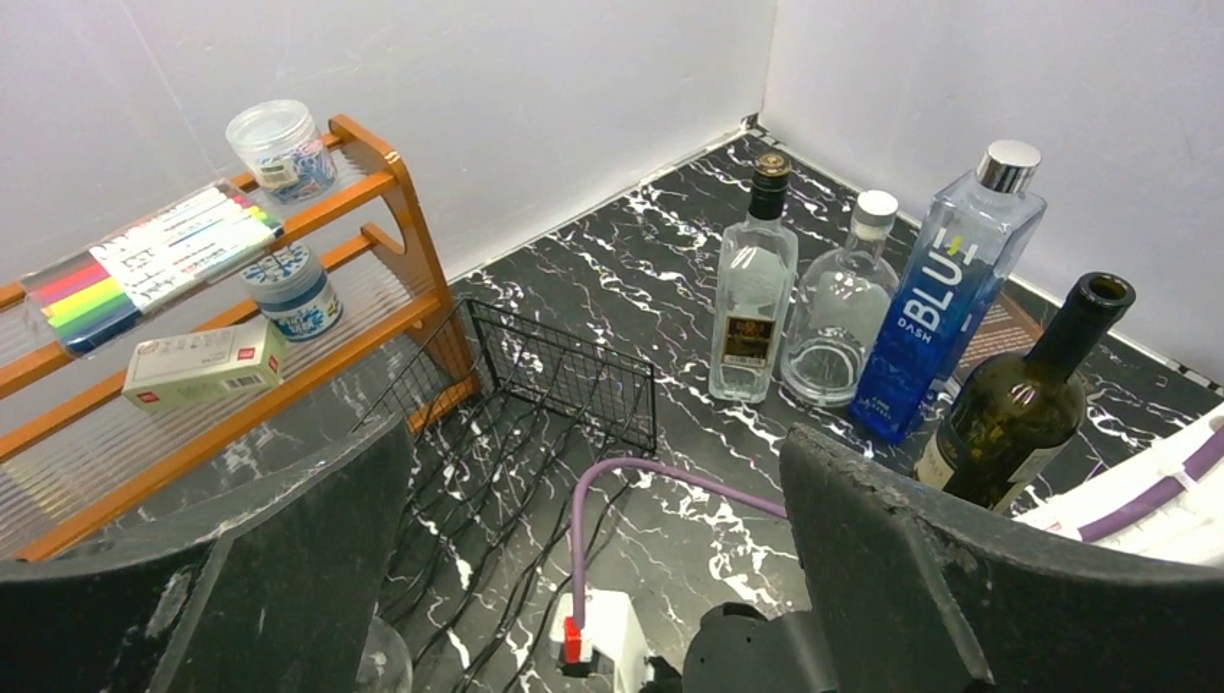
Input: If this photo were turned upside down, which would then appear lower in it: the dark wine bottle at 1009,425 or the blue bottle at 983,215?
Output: The blue bottle.
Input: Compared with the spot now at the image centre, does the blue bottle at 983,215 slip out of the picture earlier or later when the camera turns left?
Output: Earlier.
